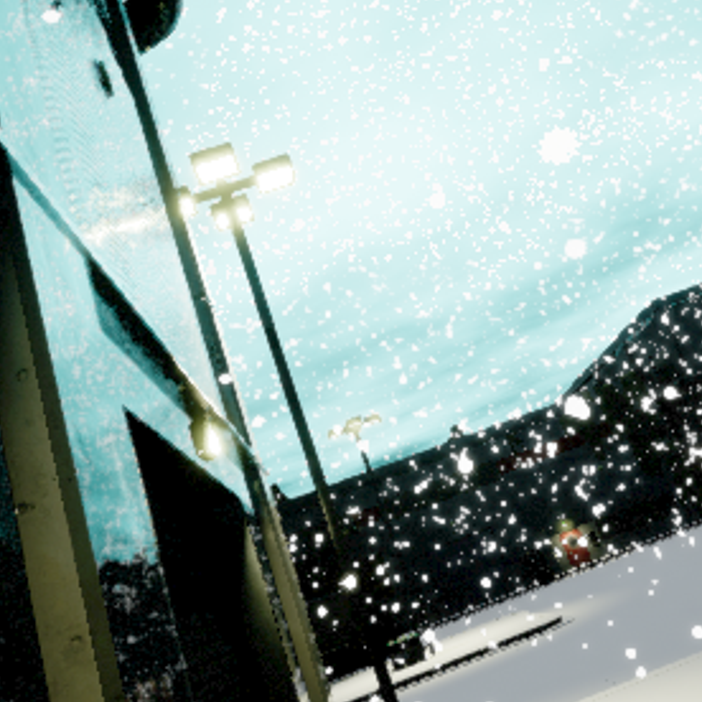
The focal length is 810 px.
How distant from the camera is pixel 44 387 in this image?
3.00 metres

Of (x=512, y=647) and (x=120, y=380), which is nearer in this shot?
(x=120, y=380)

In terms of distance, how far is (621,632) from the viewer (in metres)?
23.4

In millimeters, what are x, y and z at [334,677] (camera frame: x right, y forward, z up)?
(-866, 45418, -17087)

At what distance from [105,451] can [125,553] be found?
43 cm

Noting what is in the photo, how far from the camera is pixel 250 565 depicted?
9.57 meters

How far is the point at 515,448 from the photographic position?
6028cm

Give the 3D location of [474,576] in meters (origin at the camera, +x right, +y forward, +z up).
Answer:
(8.56, 58.27, -15.24)

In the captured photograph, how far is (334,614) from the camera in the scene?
140 ft

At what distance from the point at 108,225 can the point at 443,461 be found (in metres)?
55.0

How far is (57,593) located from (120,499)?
2.24ft

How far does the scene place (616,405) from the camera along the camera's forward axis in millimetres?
60946

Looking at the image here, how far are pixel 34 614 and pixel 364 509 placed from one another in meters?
57.3

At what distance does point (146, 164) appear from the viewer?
11259 millimetres

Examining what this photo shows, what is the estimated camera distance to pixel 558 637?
27.5 metres

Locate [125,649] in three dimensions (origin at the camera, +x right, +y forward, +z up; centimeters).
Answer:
(-77, 291, -100)

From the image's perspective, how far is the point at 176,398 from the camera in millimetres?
6917

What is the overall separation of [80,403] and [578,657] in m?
21.3

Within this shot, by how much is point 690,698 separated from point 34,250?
12.5 meters
